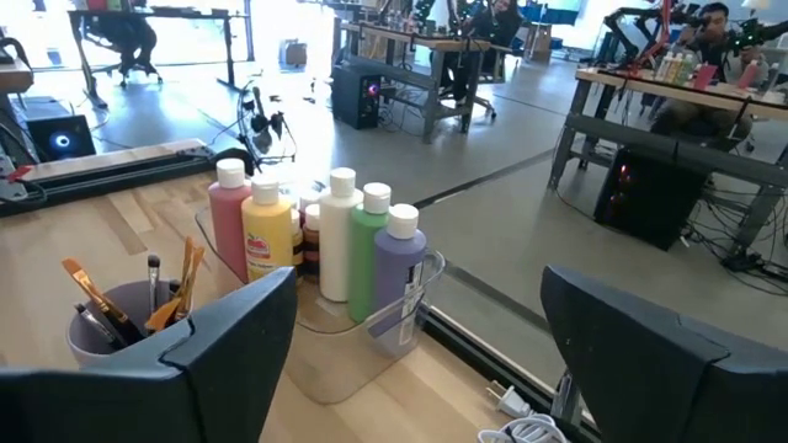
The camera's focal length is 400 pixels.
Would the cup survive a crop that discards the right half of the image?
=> Yes
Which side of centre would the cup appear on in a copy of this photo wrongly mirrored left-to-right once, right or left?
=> Right
